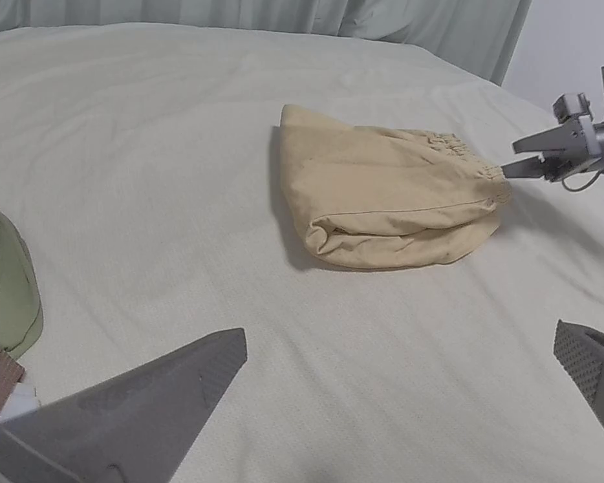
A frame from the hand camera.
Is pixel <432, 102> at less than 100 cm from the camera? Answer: yes
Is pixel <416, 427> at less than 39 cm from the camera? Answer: yes
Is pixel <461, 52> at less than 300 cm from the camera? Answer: yes
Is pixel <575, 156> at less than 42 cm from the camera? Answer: yes
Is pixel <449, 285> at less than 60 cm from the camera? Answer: yes
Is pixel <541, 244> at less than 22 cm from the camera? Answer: no
